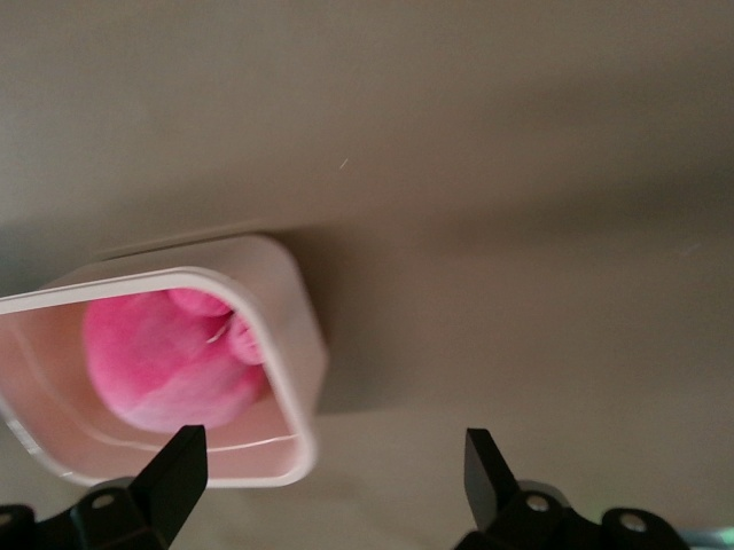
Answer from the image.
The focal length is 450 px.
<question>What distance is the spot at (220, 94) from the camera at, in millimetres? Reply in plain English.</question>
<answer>The estimated depth of the spot at (220, 94) from the camera is 403 mm.</answer>
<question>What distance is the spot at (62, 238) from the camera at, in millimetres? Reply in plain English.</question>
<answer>The estimated depth of the spot at (62, 238) from the camera is 514 mm.</answer>
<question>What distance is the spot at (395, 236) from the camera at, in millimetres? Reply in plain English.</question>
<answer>The estimated depth of the spot at (395, 236) from the camera is 437 mm.</answer>
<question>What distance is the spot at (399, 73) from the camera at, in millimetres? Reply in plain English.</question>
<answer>The estimated depth of the spot at (399, 73) from the camera is 368 mm.</answer>
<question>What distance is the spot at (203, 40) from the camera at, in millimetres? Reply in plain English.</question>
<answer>The estimated depth of the spot at (203, 40) from the camera is 383 mm.</answer>
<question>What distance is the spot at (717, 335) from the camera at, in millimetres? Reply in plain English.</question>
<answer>The estimated depth of the spot at (717, 335) from the camera is 423 mm.</answer>
